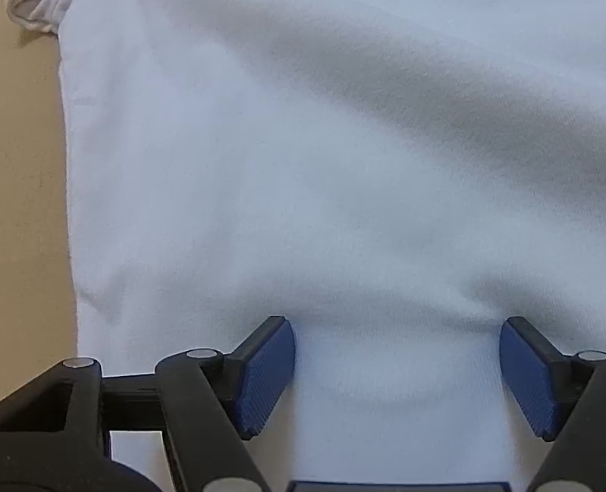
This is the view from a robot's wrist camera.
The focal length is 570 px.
Could you estimate how far the surface at (361,454) is from the camera? A rough figure will do.
14 centimetres
Which is at a greater distance from the camera, the surface at (526,10) or the surface at (83,71)?
the surface at (83,71)
Give the depth of the surface at (85,248) relative to the camera. A rough figure will do.
19 centimetres
Check: the surface at (116,361) nearer than 30 centimetres to camera?
yes
